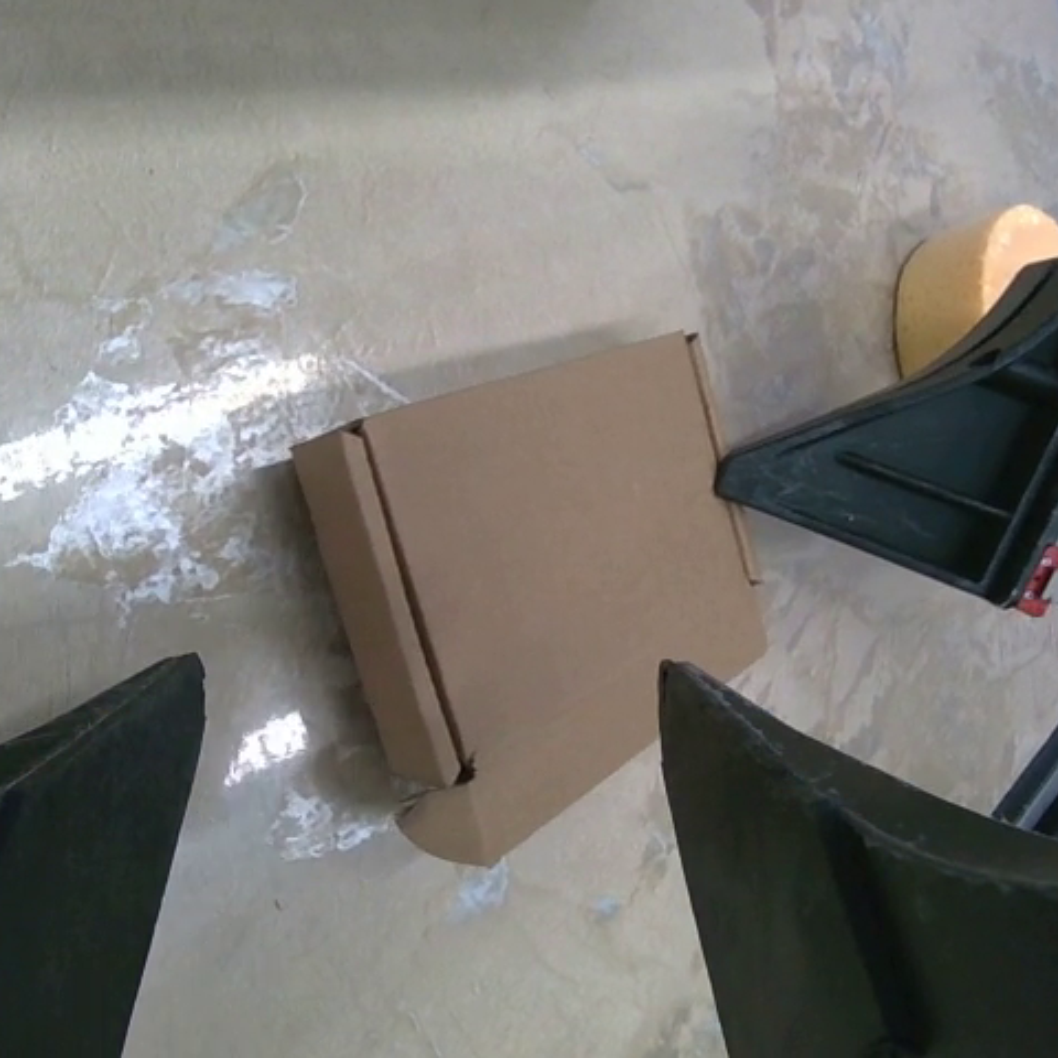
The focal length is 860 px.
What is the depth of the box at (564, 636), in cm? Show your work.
True span ≈ 10.4 cm
Edge pixels: (490, 384), (606, 777)
Span in pixels = √((606 − 490)² + (777 − 384)²) = 410 px
Depth = focal length × true span / span in pixels = 860 × 10.4 / 410 = 21.8 cm
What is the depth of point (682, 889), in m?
0.280
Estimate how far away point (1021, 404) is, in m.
0.241
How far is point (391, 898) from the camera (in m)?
0.221
